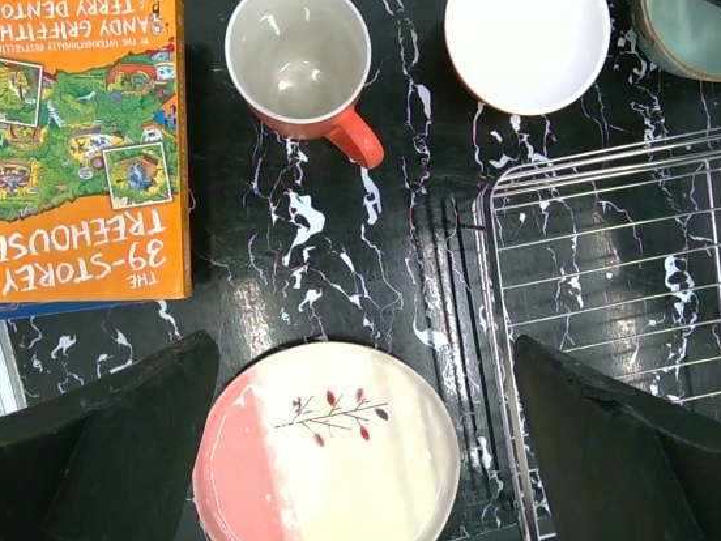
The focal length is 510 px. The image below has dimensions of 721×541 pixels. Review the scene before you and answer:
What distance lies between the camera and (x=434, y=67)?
0.396m

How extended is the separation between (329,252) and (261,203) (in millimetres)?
64

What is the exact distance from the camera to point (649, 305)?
0.423m

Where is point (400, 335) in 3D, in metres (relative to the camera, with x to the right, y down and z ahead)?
(0.032, 0.052, 0.409)

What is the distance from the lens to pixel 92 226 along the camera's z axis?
331mm

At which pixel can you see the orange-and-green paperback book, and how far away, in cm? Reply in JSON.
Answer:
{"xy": [72, 140], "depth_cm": 32.7}

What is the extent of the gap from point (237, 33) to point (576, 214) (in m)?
0.290

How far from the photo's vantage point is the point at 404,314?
0.408 meters

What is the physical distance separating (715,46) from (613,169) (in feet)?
0.410

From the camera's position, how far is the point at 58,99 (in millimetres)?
325

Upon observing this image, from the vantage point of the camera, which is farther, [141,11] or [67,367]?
[67,367]

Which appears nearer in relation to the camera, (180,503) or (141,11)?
(180,503)

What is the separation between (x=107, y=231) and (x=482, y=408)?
31.1cm

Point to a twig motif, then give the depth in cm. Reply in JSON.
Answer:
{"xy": [332, 416], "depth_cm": 40.1}

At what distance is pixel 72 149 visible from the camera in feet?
1.073

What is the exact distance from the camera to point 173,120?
33.0cm

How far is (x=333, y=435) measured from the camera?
402mm

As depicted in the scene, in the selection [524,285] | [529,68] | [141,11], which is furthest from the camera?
[524,285]

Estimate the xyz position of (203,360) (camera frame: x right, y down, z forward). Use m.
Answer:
(-0.041, 0.023, 0.133)
